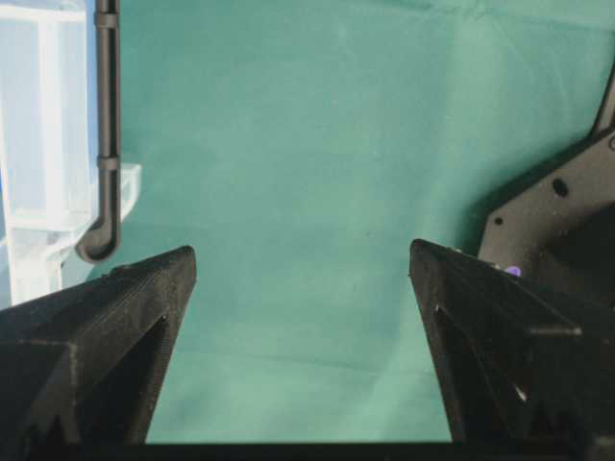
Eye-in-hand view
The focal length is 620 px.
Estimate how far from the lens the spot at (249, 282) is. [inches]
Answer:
Approx. 15.9 inches
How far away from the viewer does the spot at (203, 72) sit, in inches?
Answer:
Approx. 14.0 inches
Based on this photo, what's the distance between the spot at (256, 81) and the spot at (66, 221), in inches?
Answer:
Approx. 6.5 inches
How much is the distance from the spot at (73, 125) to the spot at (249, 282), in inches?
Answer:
Approx. 8.0 inches
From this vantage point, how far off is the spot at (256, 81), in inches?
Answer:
Approx. 14.0 inches
